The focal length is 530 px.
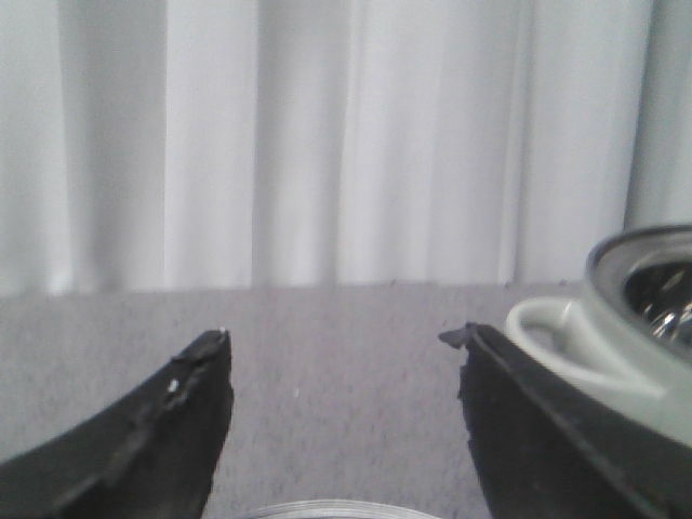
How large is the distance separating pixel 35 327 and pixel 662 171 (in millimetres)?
664

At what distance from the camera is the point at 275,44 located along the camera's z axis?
0.533 meters

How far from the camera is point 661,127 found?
0.590 m

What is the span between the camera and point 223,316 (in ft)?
1.696

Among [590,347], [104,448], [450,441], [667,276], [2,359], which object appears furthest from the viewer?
[2,359]

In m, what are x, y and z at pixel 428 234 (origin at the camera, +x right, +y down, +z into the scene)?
(0.090, -0.004, 0.583)

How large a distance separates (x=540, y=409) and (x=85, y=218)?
0.560 metres

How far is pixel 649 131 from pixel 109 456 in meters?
0.656

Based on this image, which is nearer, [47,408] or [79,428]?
[79,428]

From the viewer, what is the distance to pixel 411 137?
559mm

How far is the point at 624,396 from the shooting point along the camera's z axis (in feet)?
0.578

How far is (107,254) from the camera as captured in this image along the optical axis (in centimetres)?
56.9

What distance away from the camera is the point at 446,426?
0.355 m

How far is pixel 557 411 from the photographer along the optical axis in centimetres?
7.8

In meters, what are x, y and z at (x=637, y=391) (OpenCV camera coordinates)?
(0.095, 0.050, 0.176)

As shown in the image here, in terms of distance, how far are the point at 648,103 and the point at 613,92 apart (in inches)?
2.63

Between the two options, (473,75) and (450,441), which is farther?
(473,75)

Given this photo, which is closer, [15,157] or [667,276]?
[667,276]

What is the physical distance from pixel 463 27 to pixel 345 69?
125 mm

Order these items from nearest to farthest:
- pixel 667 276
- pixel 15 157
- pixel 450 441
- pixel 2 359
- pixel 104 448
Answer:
pixel 104 448 < pixel 667 276 < pixel 450 441 < pixel 2 359 < pixel 15 157

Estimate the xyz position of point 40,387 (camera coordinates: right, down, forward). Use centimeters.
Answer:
(-22.6, 11.1, 39.7)

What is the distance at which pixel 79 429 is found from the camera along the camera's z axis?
0.073 m

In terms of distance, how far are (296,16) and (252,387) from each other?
36.4cm
